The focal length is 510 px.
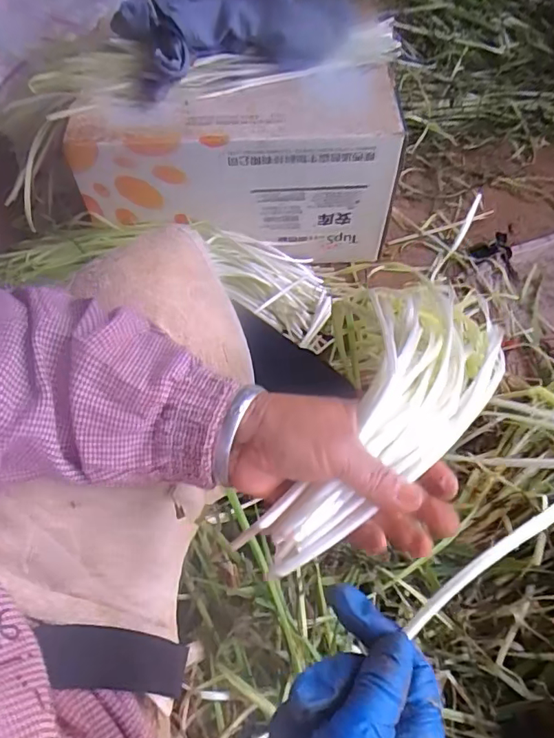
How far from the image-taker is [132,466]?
274mm

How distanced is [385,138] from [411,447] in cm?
49.1

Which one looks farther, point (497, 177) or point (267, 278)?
point (497, 177)

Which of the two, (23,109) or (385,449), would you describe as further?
(23,109)

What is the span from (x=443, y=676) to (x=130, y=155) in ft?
2.19

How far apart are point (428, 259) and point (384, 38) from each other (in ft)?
1.09

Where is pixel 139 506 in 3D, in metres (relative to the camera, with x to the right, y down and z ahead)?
(-0.089, 0.089, 0.331)

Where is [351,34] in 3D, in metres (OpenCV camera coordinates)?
(0.106, -0.477, 0.714)

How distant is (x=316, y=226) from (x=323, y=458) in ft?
1.82

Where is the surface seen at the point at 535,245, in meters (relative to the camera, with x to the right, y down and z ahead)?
(0.430, -0.206, 0.850)

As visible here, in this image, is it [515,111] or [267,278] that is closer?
[267,278]

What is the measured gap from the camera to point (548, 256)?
0.84m

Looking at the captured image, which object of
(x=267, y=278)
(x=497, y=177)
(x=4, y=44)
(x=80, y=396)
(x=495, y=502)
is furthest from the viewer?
(x=497, y=177)

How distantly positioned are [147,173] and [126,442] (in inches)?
19.98

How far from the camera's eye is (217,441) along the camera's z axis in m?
0.27

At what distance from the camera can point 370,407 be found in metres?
0.29

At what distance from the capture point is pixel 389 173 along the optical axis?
2.229 feet

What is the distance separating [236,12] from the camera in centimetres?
66.4

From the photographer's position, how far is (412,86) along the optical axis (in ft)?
3.24

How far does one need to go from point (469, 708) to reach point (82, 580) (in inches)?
14.11

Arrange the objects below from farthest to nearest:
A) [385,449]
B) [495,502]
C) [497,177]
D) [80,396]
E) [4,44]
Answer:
[497,177] → [4,44] → [495,502] → [385,449] → [80,396]

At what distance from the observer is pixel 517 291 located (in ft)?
2.61

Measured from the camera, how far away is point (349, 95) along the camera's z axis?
0.66 meters
